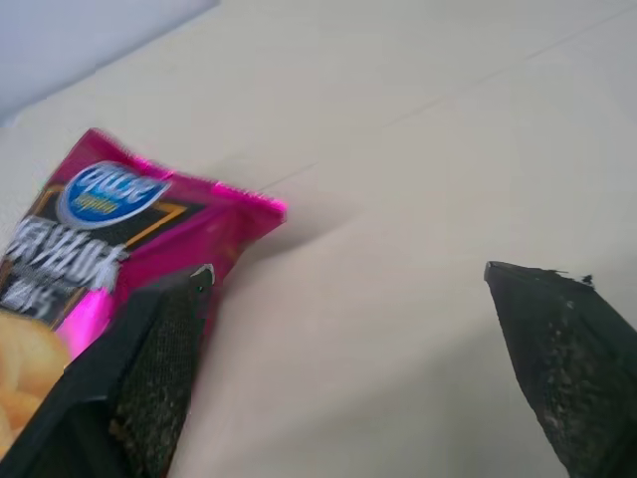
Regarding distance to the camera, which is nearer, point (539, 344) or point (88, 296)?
point (539, 344)

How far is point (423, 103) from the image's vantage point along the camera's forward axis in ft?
0.88

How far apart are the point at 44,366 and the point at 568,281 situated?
0.20 m

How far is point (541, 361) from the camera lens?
7.6 cm

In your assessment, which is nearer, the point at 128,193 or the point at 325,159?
the point at 128,193

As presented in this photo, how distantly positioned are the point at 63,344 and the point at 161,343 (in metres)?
0.13

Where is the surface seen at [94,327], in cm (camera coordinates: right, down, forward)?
(-9.5, 3.7, 16.7)

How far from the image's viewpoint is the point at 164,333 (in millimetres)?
71

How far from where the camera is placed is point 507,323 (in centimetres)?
8.9

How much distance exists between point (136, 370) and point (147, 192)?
0.500 feet

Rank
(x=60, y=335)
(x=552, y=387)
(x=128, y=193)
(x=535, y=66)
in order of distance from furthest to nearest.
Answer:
(x=535, y=66) → (x=128, y=193) → (x=60, y=335) → (x=552, y=387)

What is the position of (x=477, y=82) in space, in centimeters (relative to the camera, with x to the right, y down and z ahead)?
(10.7, -10.6, 26.1)

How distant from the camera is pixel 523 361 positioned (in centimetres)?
8.4

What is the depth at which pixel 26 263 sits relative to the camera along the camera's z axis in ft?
0.62

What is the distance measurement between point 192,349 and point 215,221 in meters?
0.11

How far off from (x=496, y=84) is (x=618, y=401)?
0.801 ft

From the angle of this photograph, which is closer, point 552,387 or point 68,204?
point 552,387

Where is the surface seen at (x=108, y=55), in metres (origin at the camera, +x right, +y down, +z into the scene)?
(-0.286, -0.255, 0.539)

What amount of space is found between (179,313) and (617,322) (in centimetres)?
7.8

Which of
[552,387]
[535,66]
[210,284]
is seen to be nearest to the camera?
[552,387]

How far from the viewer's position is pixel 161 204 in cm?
19.0

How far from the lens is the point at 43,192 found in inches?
8.45

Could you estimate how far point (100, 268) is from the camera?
0.17m
